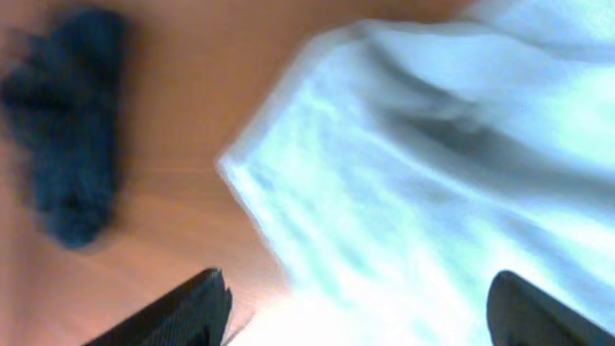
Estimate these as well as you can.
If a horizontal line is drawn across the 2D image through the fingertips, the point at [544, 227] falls above it.
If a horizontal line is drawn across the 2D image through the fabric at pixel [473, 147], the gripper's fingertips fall below it.
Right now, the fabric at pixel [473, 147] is 100 millimetres from the gripper tips.
